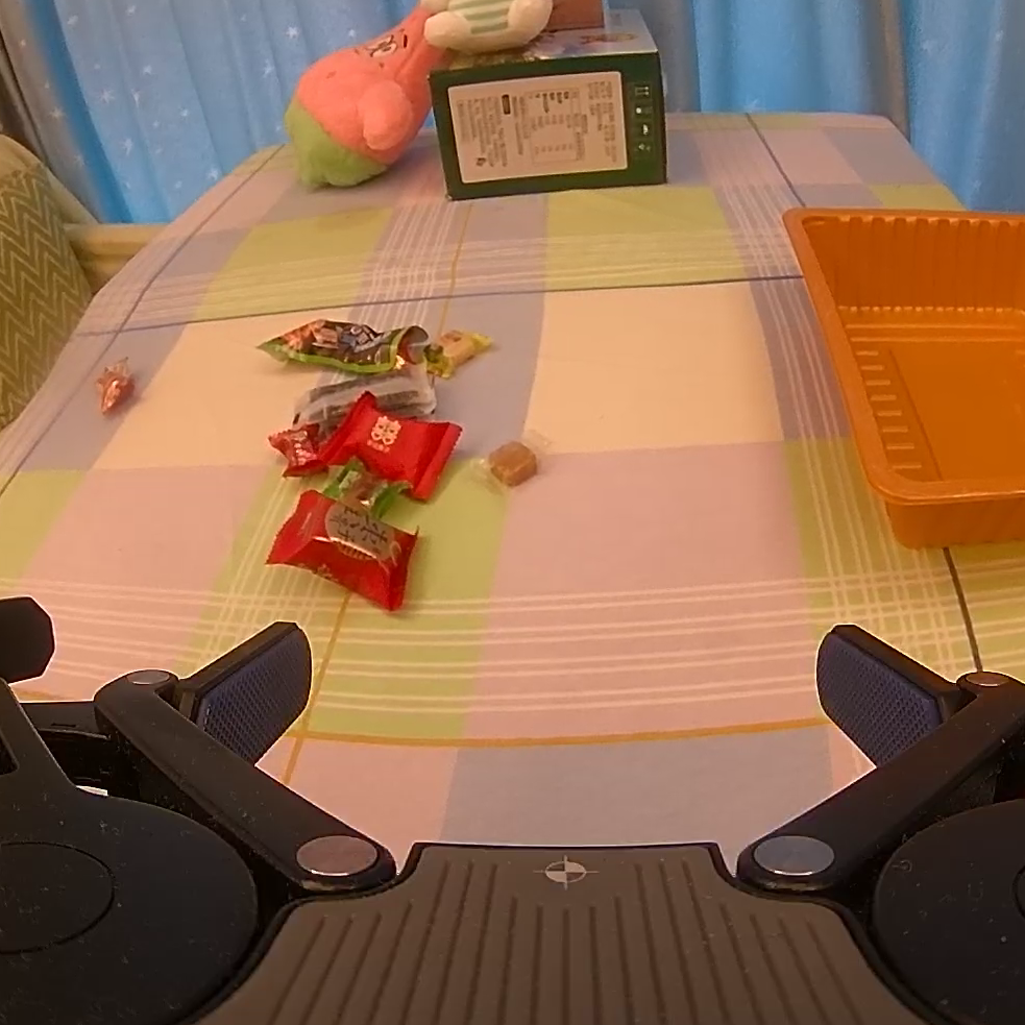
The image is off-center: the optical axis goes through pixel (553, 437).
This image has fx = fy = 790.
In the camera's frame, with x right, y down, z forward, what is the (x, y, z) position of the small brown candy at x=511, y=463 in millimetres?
(-27, 10, 408)

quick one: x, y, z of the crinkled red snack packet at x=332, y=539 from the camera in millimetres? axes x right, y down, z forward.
(-105, 43, 342)

